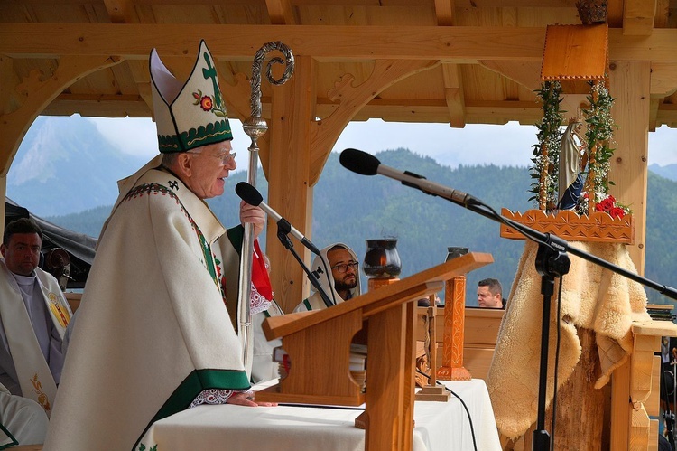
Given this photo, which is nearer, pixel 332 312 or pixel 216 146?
pixel 332 312

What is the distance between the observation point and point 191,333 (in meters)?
2.78

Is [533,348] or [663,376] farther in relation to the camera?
[663,376]

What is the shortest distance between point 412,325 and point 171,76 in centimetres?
190

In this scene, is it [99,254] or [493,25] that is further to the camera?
[493,25]

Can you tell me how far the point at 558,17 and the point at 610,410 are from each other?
332 centimetres

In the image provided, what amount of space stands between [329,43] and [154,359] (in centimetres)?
382

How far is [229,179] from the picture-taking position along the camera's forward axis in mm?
13859

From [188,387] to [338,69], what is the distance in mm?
5751

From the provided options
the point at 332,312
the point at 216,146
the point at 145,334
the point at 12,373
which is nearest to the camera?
the point at 332,312

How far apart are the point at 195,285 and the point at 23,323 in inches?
122

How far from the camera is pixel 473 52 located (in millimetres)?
6055

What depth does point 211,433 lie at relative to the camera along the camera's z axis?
2225mm

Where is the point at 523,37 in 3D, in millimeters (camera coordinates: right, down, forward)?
(1195, -1210, 5969)

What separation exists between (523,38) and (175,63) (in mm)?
2384

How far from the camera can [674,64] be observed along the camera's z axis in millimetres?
5785

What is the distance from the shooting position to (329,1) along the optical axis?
6.74 metres

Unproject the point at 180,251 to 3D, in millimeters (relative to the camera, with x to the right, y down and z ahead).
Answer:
(-500, 83, 2939)

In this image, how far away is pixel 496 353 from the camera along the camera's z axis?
4.66m

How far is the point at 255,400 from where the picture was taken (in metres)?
2.23

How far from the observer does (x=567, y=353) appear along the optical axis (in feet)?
14.5

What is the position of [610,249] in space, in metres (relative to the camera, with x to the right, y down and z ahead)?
(1.34, 0.12, 4.57)

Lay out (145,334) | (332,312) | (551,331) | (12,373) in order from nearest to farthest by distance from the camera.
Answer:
(332,312)
(145,334)
(551,331)
(12,373)
